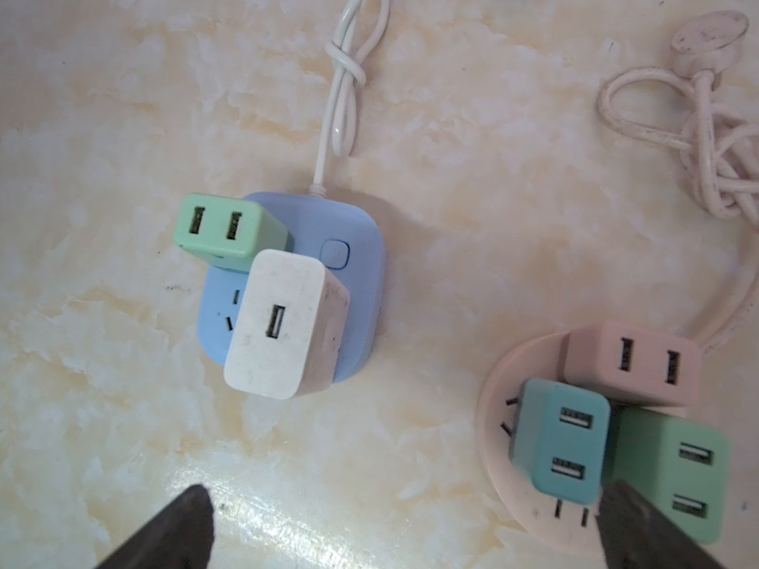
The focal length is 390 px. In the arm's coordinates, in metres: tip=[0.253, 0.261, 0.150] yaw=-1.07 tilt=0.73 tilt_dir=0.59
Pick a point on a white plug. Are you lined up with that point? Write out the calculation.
White plug: at (287, 334)
Going straight down, the gripper lands at: (418, 441)
Offset right in the image ≈ -0.048 m
Offset up in the image ≈ 0.047 m
Image right, in the arm's axes = (cos(yaw), sin(yaw)) = (cos(-1.07), sin(-1.07)) = (0.480, -0.877)
Image up, in the arm's axes = (-sin(yaw), cos(yaw)) = (0.877, 0.480)
Move = offset right × image right + offset up × image up = -0.048 × (0.480, -0.877) + 0.047 × (0.877, 0.480) = (0.018, 0.065) m
New position = tip + move = (0.253, 0.261) + (0.018, 0.065) = (0.271, 0.326) m
Length of the move = √(0.018² + 0.065²) = 0.067 m
Lined up (within 0.02 m)? 0.067 ≥ 0.02, so no
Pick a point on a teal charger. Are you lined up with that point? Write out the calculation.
Teal charger: at (558, 446)
Going straight down, the gripper lands at: (418, 441)
Offset right in the image ≈ 0.057 m
Offset up in the image ≈ 0.006 m
Image right, in the arm's axes = (cos(yaw), sin(yaw)) = (cos(-1.07), sin(-1.07)) = (0.480, -0.877)
Image up, in the arm's axes = (-sin(yaw), cos(yaw)) = (0.877, 0.480)
Move = offset right × image right + offset up × image up = 0.057 × (0.480, -0.877) + 0.006 × (0.877, 0.480) = (0.033, -0.047) m
New position = tip + move = (0.253, 0.261) + (0.033, -0.047) = (0.286, 0.214) m
Length of the move = √(0.033² + (-0.047)²) = 0.057 m
Lined up (within 0.02 m)? 0.057 ≥ 0.02, so no
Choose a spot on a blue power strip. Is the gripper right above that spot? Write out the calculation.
Blue power strip: at (334, 233)
Going straight down, the gripper lands at: (418, 441)
Offset right in the image ≈ -0.044 m
Offset up in the image ≈ 0.107 m
Image right, in the arm's axes = (cos(yaw), sin(yaw)) = (cos(-1.07), sin(-1.07)) = (0.480, -0.877)
Image up, in the arm's axes = (-sin(yaw), cos(yaw)) = (0.877, 0.480)
Move = offset right × image right + offset up × image up = -0.044 × (0.480, -0.877) + 0.107 × (0.877, 0.480) = (0.073, 0.090) m
New position = tip + move = (0.253, 0.261) + (0.073, 0.090) = (0.326, 0.351) m
Length of the move = √(0.073² + 0.090²) = 0.116 m
Lined up (within 0.02 m)? 0.116 ≥ 0.02, so no
